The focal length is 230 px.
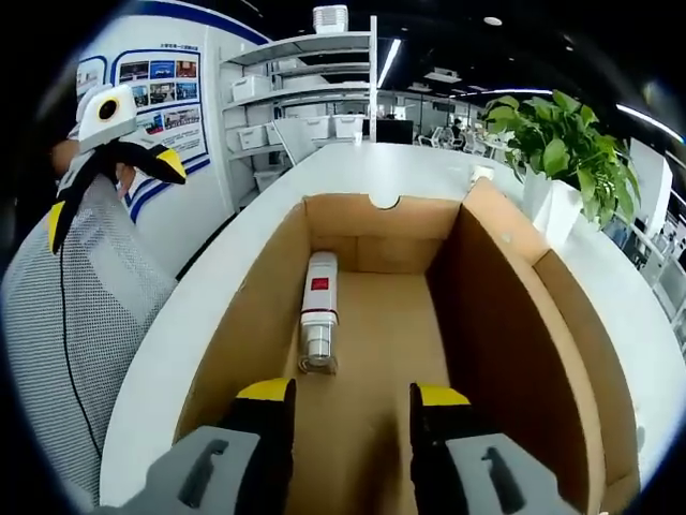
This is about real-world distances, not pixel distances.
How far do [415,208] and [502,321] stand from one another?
0.126 m

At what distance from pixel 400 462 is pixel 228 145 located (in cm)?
254.9

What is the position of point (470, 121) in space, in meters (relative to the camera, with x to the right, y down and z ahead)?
(2.976, -3.965, 4.188)

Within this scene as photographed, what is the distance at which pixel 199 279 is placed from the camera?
0.806 ft

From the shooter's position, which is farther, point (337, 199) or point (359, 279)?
point (359, 279)

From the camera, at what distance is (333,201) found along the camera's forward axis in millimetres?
199

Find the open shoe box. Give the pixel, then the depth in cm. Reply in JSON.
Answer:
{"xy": [488, 306], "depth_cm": 13.7}

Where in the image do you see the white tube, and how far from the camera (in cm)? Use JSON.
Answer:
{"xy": [317, 325], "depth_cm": 16.1}

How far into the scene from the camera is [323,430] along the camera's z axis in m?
0.125

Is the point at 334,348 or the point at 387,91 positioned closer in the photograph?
the point at 334,348

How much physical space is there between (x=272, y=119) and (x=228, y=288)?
3.210 metres

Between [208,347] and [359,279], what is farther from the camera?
[359,279]

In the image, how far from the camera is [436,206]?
194mm

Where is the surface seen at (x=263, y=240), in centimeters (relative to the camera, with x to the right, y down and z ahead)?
(-13.2, -5.4, 31.1)

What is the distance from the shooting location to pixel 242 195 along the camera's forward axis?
7.196 feet

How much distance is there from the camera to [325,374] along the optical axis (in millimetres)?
158

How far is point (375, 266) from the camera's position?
242mm

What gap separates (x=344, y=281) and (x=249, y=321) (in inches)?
5.33

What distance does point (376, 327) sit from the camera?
0.193 metres
